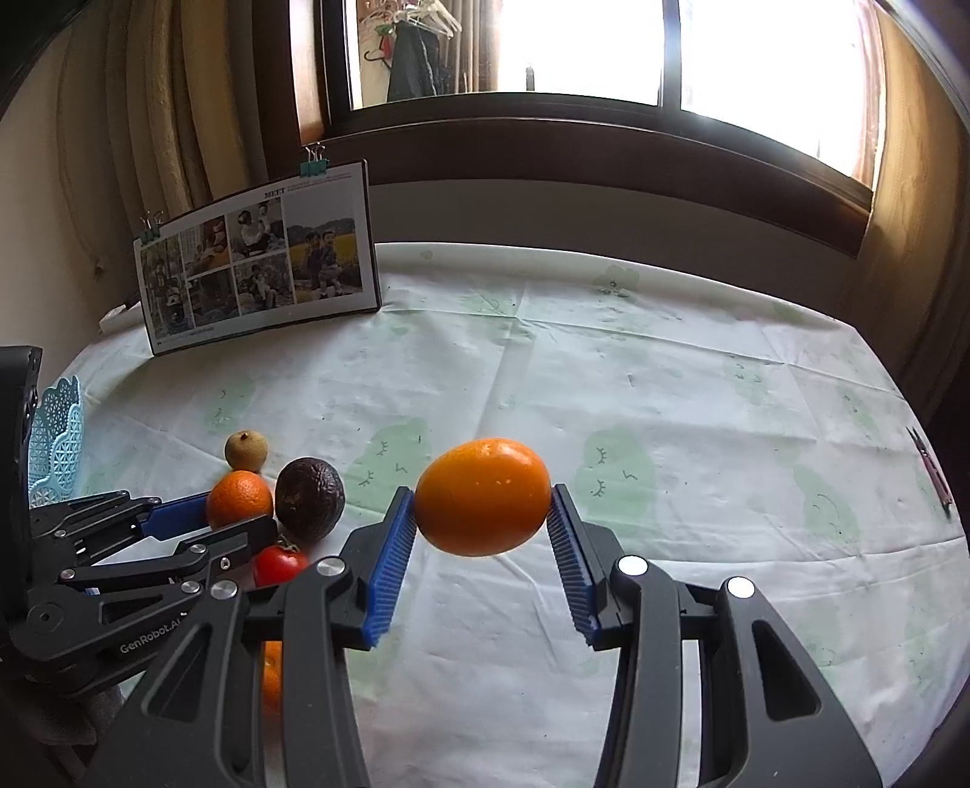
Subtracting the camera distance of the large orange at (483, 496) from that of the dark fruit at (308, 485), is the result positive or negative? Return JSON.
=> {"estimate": "positive"}
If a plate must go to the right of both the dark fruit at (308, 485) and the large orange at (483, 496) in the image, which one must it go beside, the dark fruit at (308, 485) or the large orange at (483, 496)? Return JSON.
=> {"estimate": "the large orange"}
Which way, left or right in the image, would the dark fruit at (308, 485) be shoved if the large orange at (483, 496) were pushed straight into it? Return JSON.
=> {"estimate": "left"}
